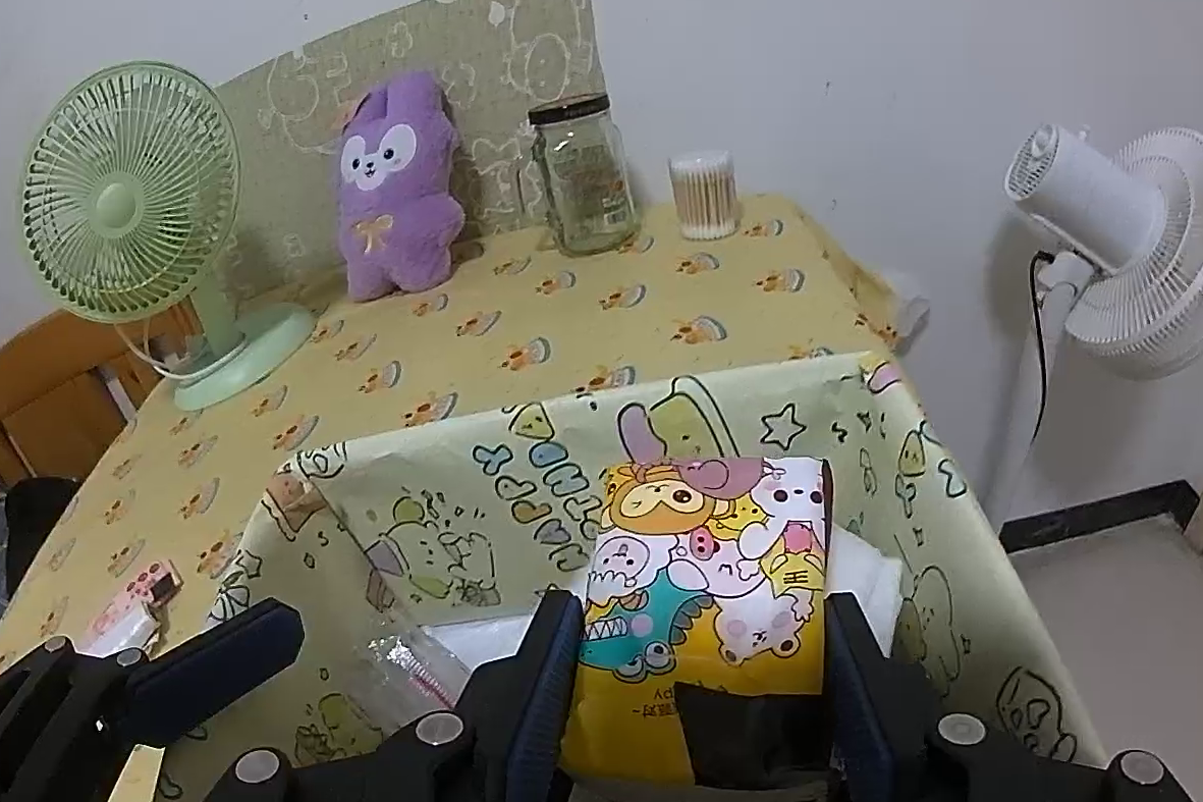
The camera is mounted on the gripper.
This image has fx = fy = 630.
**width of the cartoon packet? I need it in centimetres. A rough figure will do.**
4

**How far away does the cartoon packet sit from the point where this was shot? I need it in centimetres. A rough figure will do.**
11

